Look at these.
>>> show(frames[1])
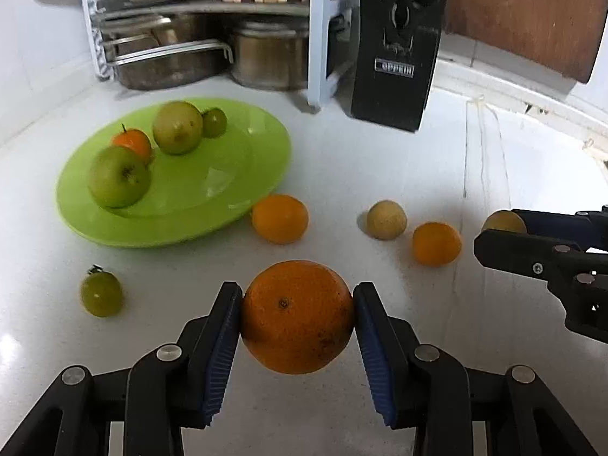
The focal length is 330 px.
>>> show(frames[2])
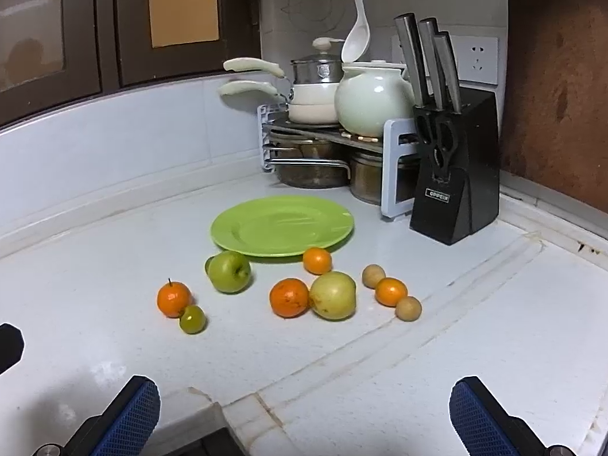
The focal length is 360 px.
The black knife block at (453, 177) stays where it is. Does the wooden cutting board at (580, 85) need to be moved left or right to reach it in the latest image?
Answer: Left
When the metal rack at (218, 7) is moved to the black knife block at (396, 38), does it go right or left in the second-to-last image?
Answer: Right
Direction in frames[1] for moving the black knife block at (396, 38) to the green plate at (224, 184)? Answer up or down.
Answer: Down
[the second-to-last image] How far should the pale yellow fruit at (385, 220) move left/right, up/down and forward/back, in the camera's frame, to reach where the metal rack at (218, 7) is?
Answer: Left: 150 mm; up: 234 mm; forward: 97 mm
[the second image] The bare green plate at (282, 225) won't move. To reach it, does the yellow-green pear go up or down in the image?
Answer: Up
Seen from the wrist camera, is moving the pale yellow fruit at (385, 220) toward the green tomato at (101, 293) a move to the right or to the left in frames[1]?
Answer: Left
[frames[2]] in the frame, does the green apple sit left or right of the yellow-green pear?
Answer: Left
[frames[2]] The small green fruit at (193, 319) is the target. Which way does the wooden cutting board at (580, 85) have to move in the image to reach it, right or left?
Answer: Left
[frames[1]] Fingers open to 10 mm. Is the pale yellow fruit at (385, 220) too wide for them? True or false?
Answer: True
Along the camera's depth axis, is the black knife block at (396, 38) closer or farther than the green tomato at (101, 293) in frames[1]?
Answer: Farther
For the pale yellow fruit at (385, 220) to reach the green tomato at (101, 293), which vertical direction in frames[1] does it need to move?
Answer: Down
